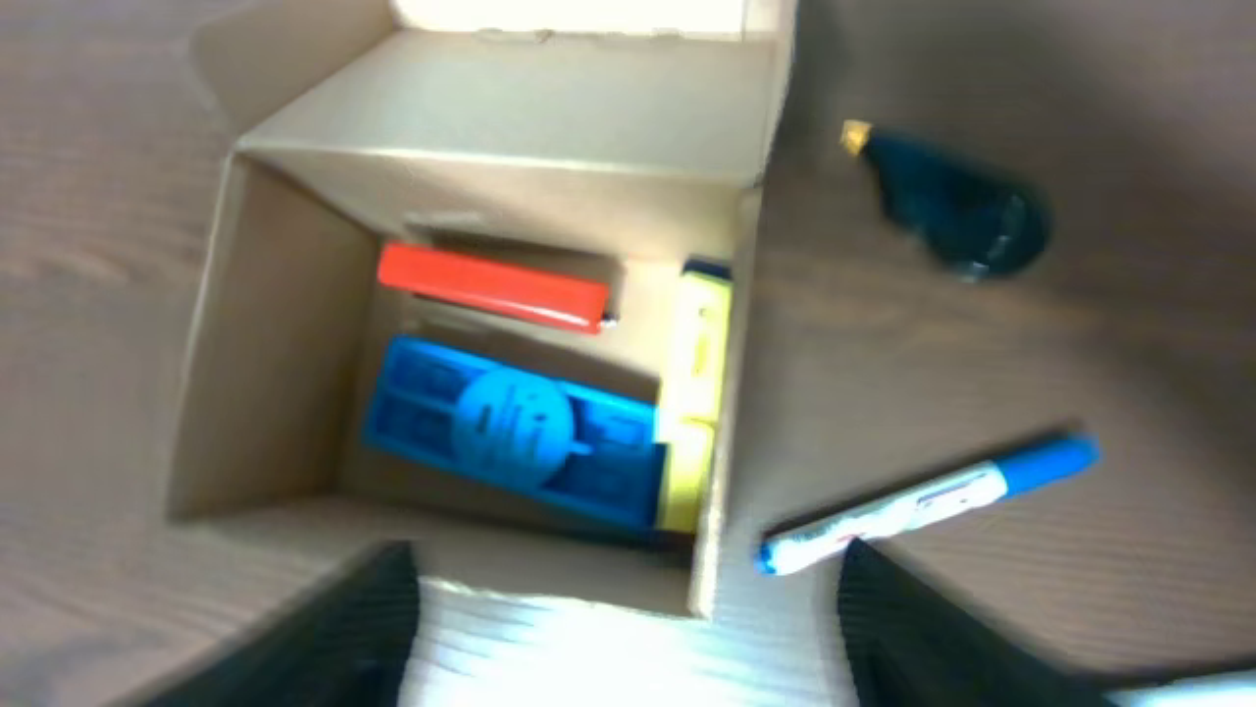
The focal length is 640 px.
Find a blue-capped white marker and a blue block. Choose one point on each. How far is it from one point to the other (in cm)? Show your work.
Blue-capped white marker: at (995, 480), depth ≈ 25.4 cm
Blue block: at (546, 438), depth ≈ 27.1 cm
Gap across the image ≈ 18.3 cm
Depth gap = 27.1 − 25.4 = 1.7 cm
Straight-line distance = √(gap across the image² + depth gap²) = √(18.3² + 1.7²) = 18.4 cm
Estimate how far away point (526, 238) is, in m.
0.293
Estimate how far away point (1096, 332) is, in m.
0.268
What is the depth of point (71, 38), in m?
0.377
